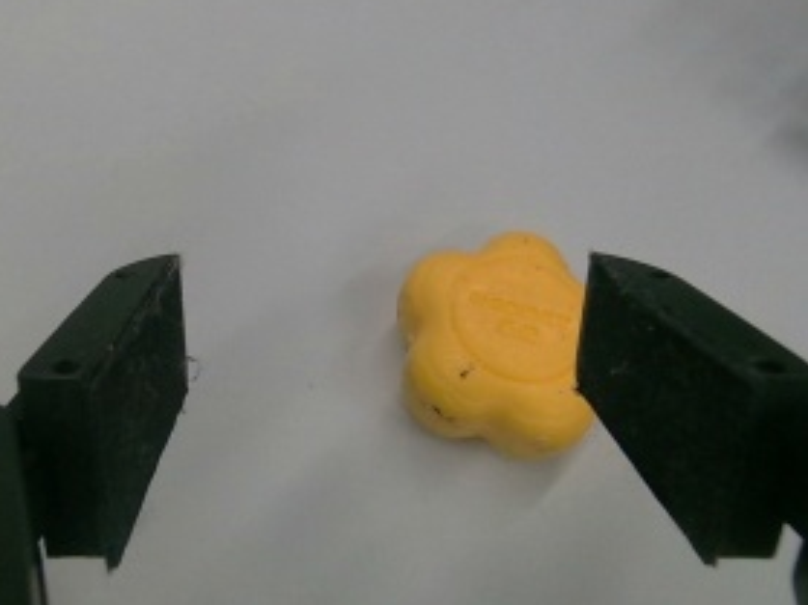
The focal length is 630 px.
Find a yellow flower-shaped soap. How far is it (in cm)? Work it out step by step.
Location: (487, 308)
Edge pixels: (487, 243), (501, 451)
Size in pixels = √((501 − 487)² + (451 − 243)²) = 208 px
True size ≈ 5.8 cm
Depth = focal length × true size ÷ size in pixels = 630 × 5.8 ÷ 208 = 17.6 cm
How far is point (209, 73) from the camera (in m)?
0.267
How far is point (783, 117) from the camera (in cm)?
25.6
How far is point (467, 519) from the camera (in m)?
0.175
